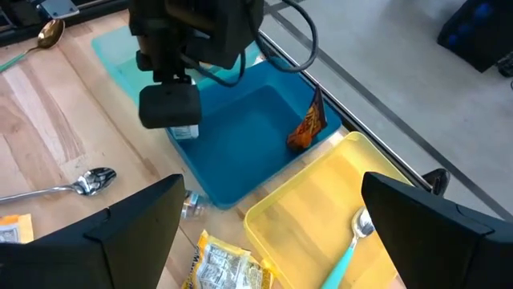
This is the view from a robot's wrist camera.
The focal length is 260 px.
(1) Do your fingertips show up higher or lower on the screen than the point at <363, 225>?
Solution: higher
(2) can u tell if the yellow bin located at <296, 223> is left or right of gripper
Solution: right
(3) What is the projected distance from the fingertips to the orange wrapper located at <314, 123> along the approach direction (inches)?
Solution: ~12.1 inches
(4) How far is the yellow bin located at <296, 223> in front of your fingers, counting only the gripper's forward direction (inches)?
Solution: ~9.9 inches
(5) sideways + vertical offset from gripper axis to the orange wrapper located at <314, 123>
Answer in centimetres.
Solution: right 8.4 centimetres / down 6.1 centimetres
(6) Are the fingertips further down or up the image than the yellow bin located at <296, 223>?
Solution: up
